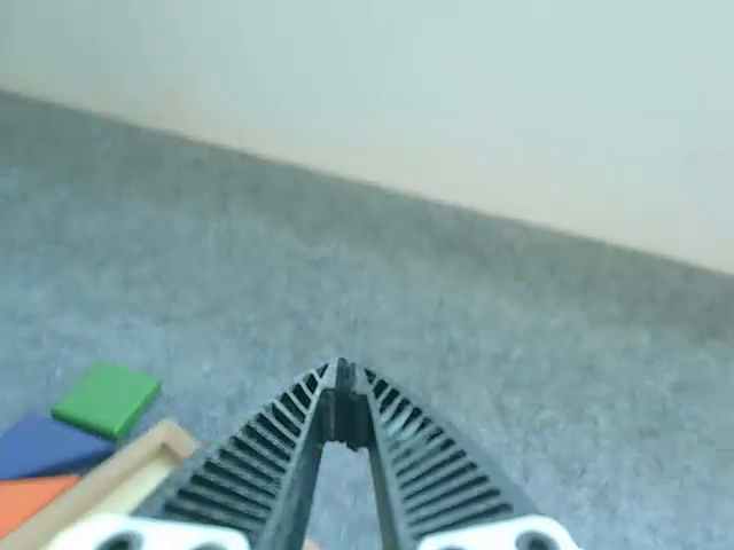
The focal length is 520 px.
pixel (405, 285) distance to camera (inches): 14.5
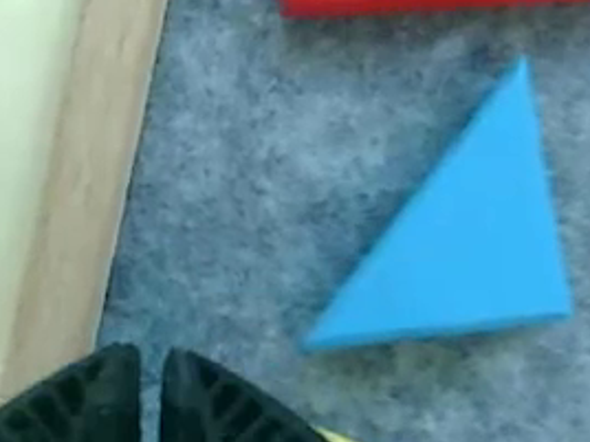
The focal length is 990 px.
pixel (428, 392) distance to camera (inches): 5.3
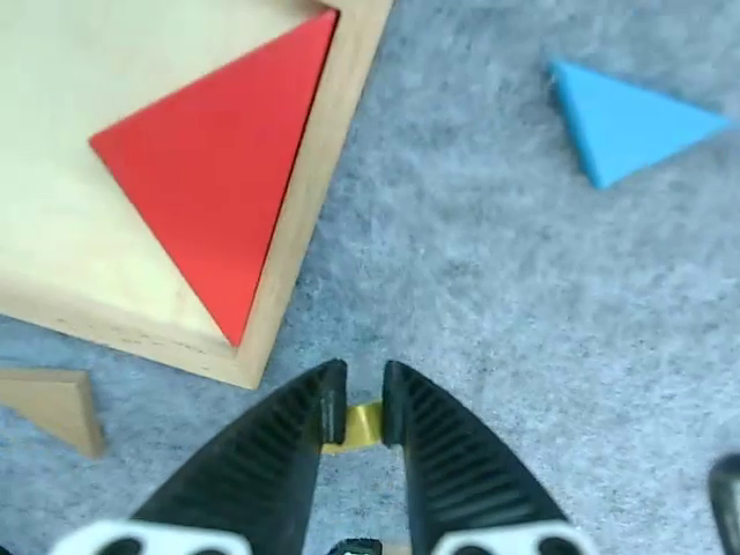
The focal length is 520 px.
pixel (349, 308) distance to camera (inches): 6.3
